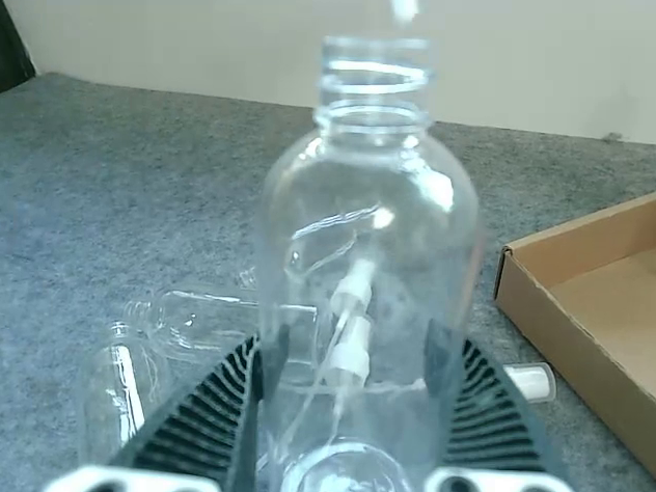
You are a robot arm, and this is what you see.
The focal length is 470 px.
Q1. Estimate the distance between the camera and the surface at (636,463).
A1. About 194mm.

Q2. Is the distance from the camera to the surface at (15,302) smaller than the distance from the camera to the surface at (211,349)? True or false?
A2. False.

Q3. Please determine how far apart the surface at (645,295) and the surface at (67,37) are.
A3. About 702mm.

Q4. Measure the surface at (211,349) to the surface at (616,248), straight line.
A4. About 245mm.

Q5. What's the camera's distance to the surface at (531,64)?
A5. About 397mm.

